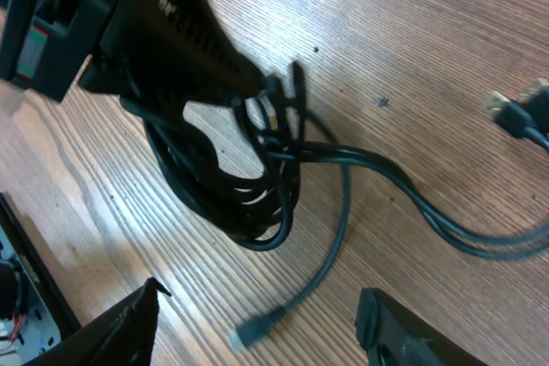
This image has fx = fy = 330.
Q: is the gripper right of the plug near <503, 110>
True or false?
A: false
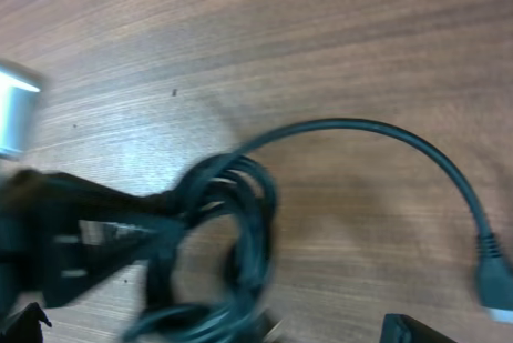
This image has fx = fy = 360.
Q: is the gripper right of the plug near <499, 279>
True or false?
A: false
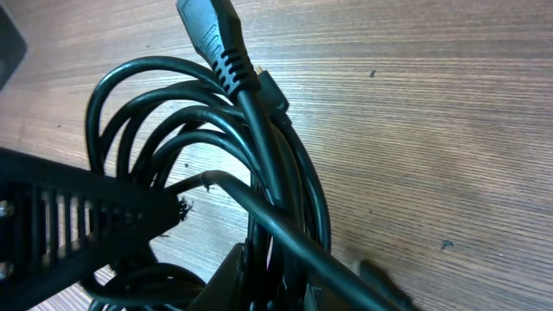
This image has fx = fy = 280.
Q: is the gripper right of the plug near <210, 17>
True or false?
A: true
